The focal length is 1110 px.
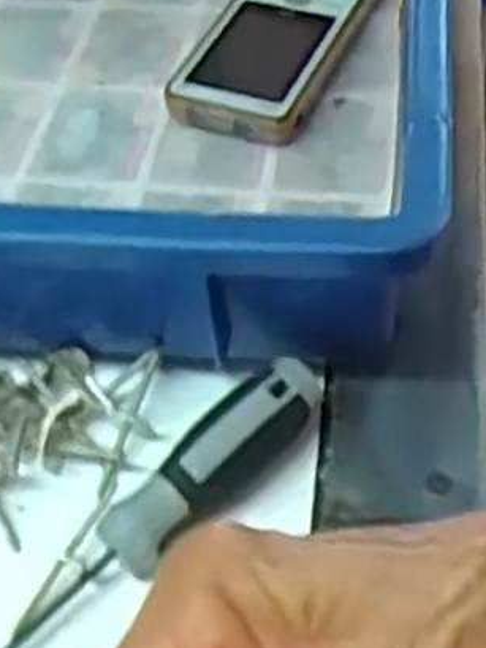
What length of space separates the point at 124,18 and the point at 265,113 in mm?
114

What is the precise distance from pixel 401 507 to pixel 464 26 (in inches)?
9.34

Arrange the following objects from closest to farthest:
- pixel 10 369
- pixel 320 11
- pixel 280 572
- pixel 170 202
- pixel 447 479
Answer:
1. pixel 280 572
2. pixel 447 479
3. pixel 10 369
4. pixel 170 202
5. pixel 320 11

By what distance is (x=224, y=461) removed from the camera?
0.333m

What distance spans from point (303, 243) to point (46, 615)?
125 millimetres

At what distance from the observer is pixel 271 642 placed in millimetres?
204

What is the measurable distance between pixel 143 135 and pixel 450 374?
0.555 ft

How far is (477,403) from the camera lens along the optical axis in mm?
353

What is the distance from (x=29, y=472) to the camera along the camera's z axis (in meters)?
0.359

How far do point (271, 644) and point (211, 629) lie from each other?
0.036 feet

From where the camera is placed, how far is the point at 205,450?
0.334 meters

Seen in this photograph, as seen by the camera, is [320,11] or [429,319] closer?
[429,319]

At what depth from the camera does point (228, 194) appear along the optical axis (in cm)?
42.4

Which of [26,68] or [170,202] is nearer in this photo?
[170,202]

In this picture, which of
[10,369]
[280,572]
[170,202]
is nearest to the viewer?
[280,572]

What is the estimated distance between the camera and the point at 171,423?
0.367 m

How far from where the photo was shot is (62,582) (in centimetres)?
32.7

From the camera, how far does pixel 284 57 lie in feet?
1.473

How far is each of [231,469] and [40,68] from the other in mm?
237

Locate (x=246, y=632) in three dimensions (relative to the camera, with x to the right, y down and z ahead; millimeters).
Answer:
(1, 53, 203)

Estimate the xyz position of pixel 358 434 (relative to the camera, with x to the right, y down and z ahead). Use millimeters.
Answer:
(36, 34, 354)

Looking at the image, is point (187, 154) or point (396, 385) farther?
point (187, 154)

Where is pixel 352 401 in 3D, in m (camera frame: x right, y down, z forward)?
(0.035, 0.025, 0.362)
